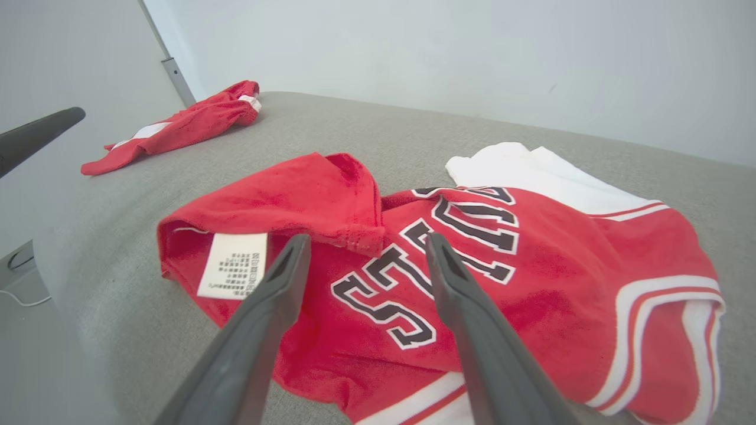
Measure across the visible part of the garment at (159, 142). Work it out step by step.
Real span ~ 28.2 cm
Opposite edges: (92, 175), (255, 98)
Span in pixels = sqrt((255 - 92)**2 + (175 - 98)**2) = 180 px
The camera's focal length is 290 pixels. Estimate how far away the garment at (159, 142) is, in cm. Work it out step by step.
Distance = focal length * real span / span in pixels = 290 * 28.2 / 180 = 45.4 cm
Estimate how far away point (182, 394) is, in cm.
5.4
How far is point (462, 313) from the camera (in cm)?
7.4
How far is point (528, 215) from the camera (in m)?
0.167
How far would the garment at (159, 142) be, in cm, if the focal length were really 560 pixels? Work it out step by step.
Distance = focal length * real span / span in pixels = 560 * 28.2 / 180 = 87.7 cm
